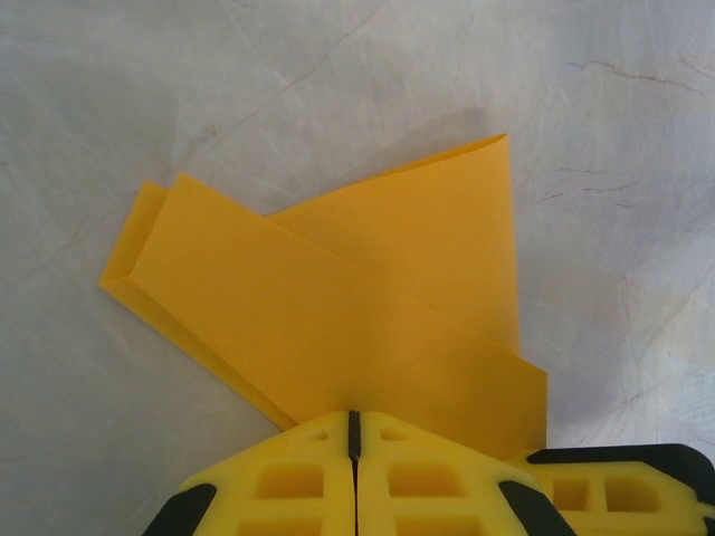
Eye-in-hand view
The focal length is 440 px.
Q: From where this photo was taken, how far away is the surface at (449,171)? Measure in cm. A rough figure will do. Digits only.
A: 9
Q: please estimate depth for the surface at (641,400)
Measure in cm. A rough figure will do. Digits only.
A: 17
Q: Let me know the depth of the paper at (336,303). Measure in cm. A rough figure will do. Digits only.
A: 8
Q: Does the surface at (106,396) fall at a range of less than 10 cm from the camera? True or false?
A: True.
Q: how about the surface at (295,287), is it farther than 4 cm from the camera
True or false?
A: True.
